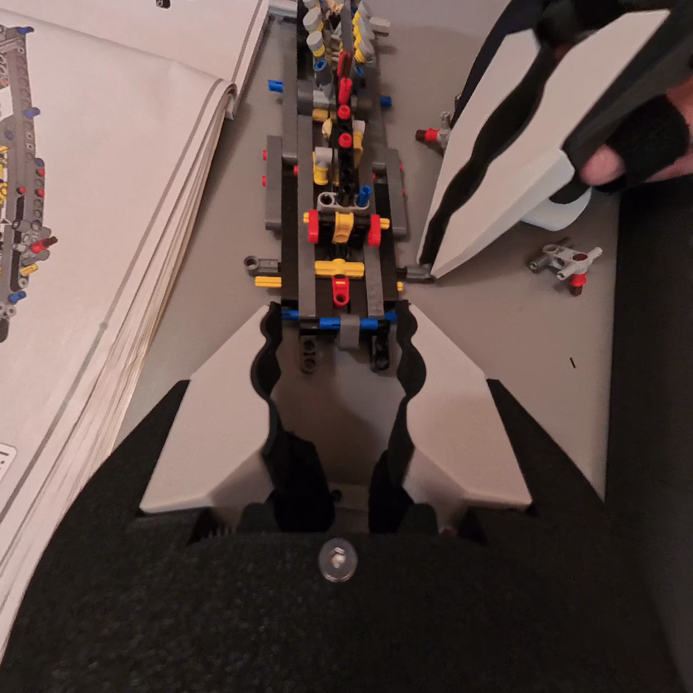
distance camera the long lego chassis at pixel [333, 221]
0.138m
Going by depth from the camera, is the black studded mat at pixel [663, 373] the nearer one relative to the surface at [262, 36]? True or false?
True
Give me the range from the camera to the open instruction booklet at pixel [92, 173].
0.148m
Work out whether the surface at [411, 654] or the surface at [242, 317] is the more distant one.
The surface at [242, 317]
